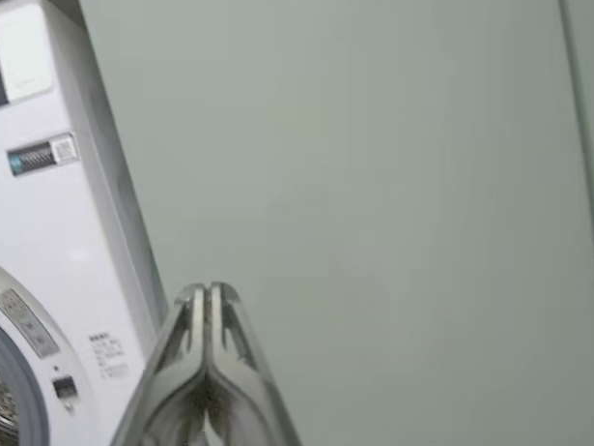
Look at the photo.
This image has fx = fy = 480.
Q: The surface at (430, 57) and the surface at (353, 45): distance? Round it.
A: 7cm.
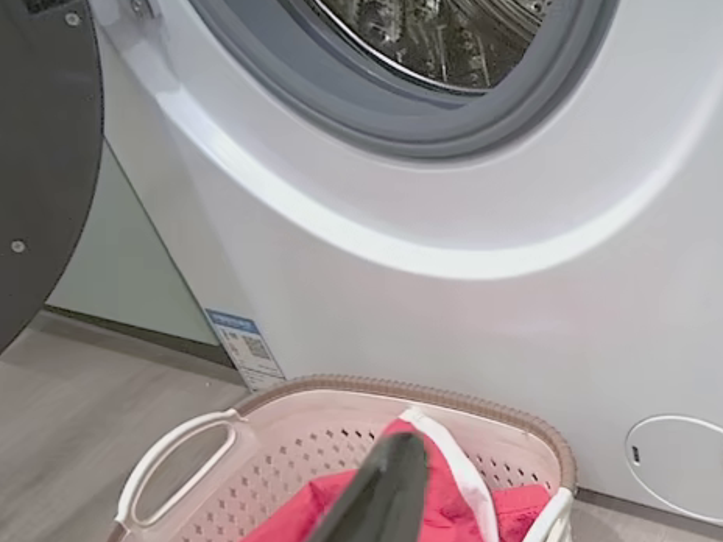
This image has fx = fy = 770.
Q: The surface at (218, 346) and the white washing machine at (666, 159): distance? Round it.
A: 59cm.
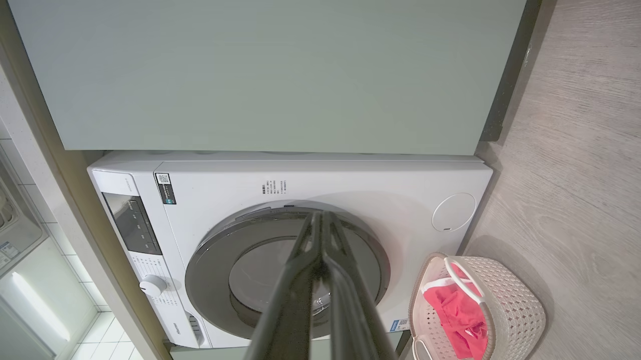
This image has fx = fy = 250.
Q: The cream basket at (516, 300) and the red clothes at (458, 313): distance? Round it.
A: 14cm.
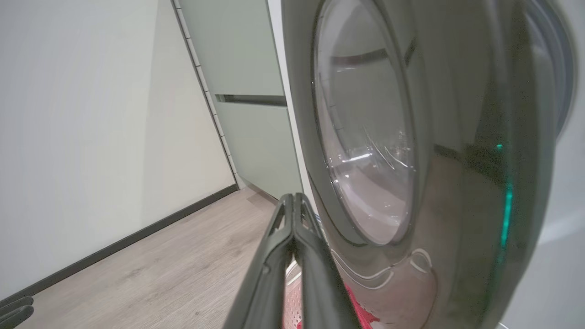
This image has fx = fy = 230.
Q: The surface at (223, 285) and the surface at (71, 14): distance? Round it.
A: 105cm.
